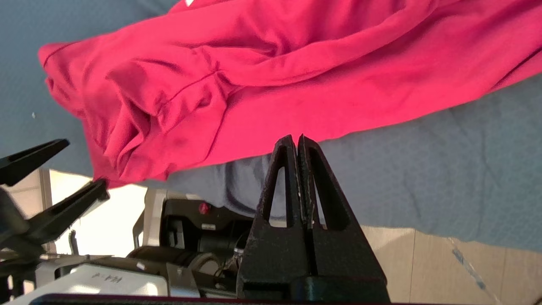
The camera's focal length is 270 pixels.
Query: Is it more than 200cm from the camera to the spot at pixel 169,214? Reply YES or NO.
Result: NO
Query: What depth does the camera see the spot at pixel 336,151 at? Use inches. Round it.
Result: Approximately 9in.
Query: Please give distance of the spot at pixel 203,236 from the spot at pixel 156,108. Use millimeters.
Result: It comes to 617mm.
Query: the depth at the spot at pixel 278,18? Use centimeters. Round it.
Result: That's 21cm.
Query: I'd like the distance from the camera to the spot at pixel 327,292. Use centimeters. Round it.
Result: It's 6cm away.
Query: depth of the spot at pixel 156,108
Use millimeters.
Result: Depth: 240mm.
